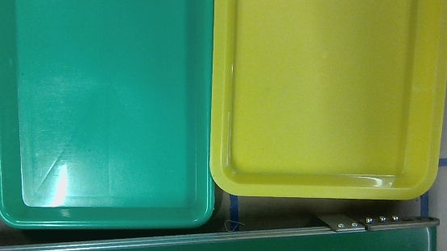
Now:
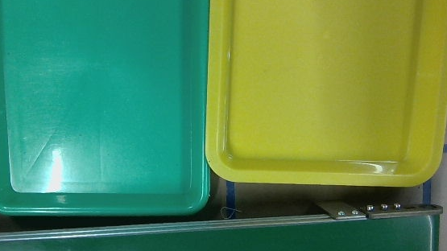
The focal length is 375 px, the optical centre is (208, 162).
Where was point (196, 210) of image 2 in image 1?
[201, 223]
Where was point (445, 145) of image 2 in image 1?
[441, 159]
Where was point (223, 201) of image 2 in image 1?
[227, 214]
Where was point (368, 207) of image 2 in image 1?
[367, 220]
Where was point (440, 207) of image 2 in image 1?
[437, 220]
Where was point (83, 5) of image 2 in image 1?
[93, 28]
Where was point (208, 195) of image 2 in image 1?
[212, 208]
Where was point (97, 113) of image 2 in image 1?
[105, 130]
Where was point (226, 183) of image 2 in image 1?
[230, 197]
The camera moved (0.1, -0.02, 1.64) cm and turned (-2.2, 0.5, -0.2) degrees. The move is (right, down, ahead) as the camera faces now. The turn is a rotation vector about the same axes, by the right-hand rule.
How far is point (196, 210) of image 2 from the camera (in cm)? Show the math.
Same point in image 1: (201, 223)
Lens distortion: small
Without the rotation = (201, 223) rotated by (2.2, -0.5, 0.2) degrees = (198, 208)
Shift in x = 198 - 196 = 2 px, too small to triangulate
Depth by eye ≈ 42.4 cm
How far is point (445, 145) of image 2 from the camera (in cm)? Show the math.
Same point in image 1: (441, 159)
Lens distortion: small
Without the rotation = (441, 159) rotated by (2.2, -0.5, 0.2) degrees = (437, 145)
Shift in x = 437 - 445 = -8 px, too small to triangulate
Depth by eye ≈ 44.5 cm
